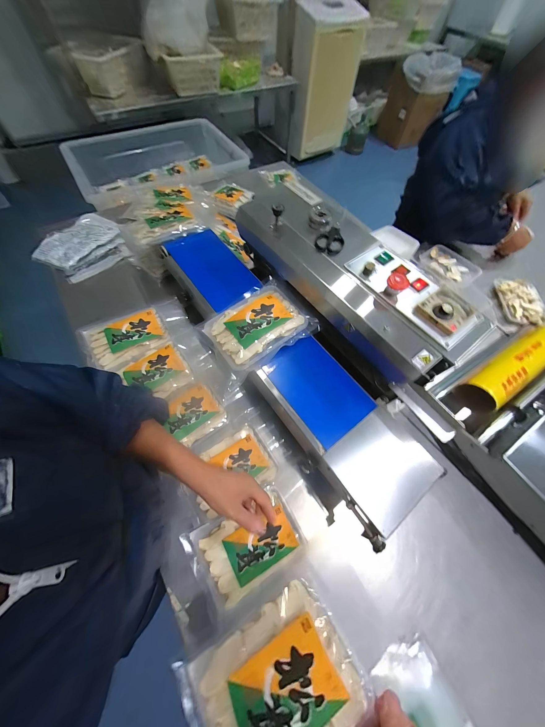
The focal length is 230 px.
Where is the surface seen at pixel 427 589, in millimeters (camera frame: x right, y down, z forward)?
(298, 433, 439)

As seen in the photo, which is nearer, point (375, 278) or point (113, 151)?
point (375, 278)

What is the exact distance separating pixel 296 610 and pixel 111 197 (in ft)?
4.46

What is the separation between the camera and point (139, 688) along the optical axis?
0.33 meters

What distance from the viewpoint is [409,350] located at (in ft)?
1.21

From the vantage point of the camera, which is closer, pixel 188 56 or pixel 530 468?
pixel 530 468

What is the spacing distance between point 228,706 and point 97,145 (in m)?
1.84

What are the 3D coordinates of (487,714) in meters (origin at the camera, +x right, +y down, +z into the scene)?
(0.343, 0.561, 0.366)

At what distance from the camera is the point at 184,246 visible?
24.87 inches

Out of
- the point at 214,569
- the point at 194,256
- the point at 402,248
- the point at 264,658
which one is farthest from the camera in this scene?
the point at 402,248

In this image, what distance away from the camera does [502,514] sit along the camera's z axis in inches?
19.58

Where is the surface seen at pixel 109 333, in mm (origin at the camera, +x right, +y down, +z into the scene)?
(-390, -71, 550)

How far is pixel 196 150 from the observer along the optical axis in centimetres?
119.0

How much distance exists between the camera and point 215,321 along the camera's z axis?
473 mm

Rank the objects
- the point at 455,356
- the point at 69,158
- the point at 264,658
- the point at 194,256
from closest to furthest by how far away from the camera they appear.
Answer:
the point at 264,658 → the point at 455,356 → the point at 194,256 → the point at 69,158

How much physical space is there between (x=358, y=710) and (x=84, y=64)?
105.42 inches

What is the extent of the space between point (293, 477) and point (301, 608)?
0.22 m

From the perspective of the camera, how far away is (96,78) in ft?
4.55

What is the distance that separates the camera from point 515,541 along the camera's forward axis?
47.3 centimetres

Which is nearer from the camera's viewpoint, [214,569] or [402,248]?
[214,569]

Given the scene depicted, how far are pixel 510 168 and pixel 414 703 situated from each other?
1.70 meters

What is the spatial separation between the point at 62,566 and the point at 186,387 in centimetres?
37.3

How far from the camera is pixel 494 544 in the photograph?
1.562 ft
